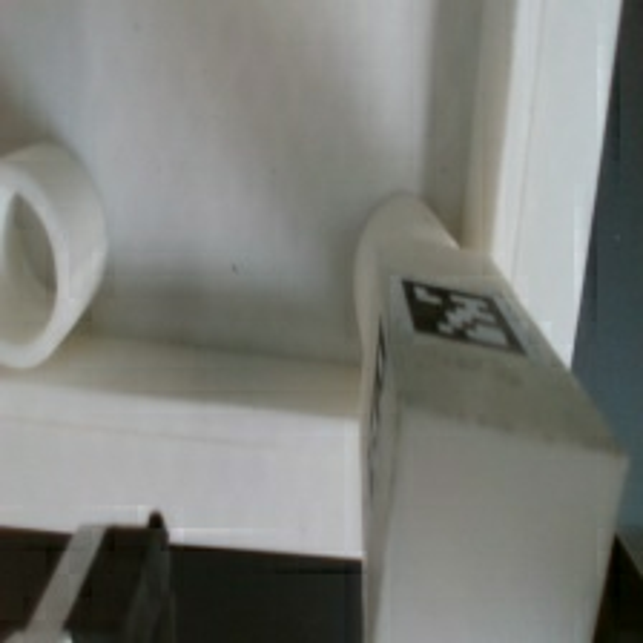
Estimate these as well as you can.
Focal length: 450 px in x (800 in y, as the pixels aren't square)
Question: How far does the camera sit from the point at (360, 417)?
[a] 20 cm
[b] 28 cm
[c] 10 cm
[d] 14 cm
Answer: d

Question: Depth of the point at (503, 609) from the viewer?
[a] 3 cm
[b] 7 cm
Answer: b

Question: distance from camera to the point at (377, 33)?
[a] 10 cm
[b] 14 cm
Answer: b

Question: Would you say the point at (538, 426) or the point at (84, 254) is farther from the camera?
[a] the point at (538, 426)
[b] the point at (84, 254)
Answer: b

